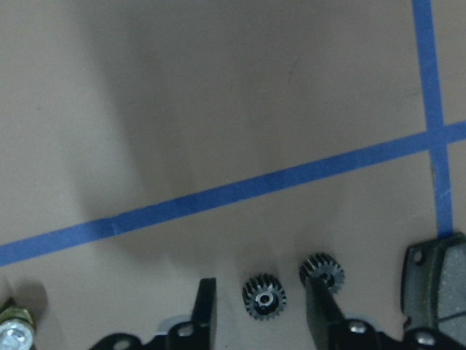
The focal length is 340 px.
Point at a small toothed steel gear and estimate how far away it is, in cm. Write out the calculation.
Location: (264, 297)
Edge pixels: (254, 277), (273, 317)
Size in pixels = √((273 - 254)² + (317 - 277)²) = 44 px
Real size ≈ 2.3 cm
Distance = focal length · real size / size in pixels = 340 · 2.3 / 44 = 17.8 cm
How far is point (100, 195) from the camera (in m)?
0.159
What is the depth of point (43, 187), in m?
0.155
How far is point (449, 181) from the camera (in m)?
0.185
